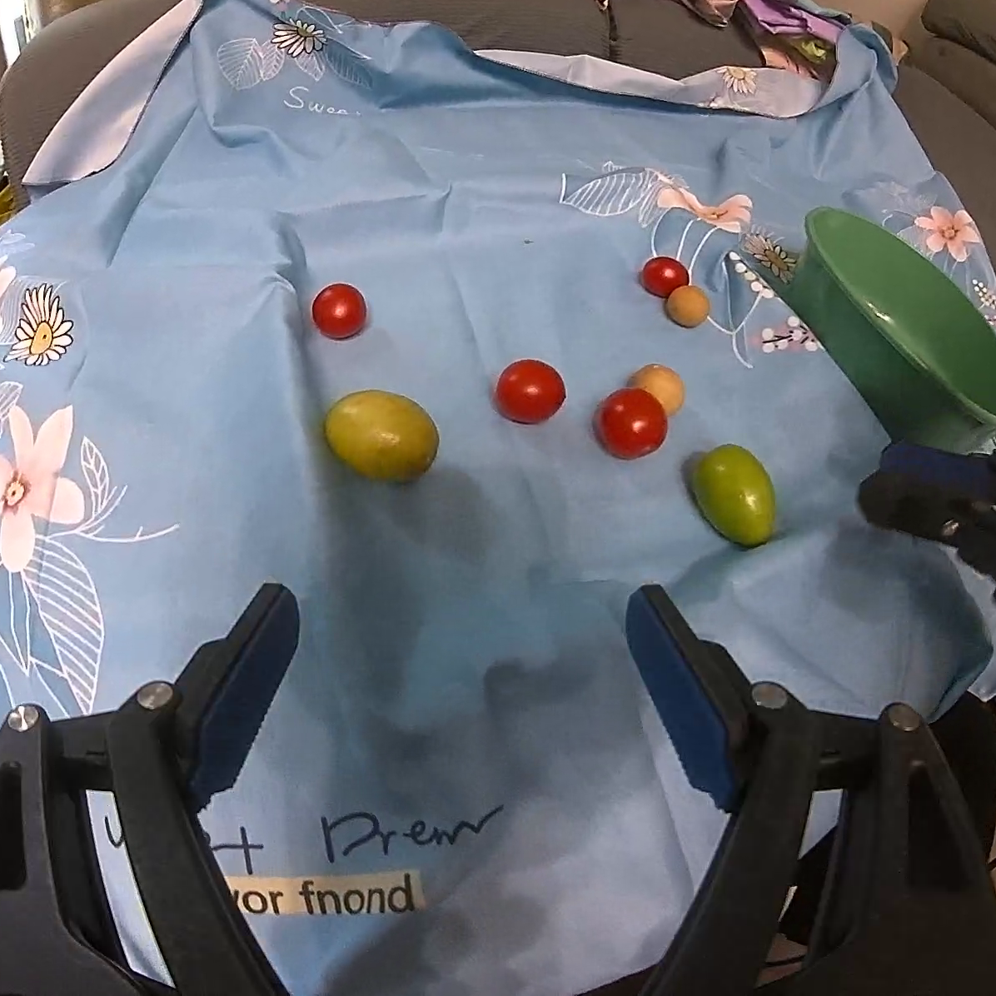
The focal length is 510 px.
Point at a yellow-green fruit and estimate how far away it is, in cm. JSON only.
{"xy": [381, 434], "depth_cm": 18.6}
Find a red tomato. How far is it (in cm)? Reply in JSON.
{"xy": [530, 392], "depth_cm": 21.5}
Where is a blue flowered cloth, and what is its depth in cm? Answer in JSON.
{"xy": [460, 806], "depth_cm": 12.2}
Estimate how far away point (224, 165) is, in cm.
34.3
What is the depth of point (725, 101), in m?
0.498
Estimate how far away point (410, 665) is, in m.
0.155
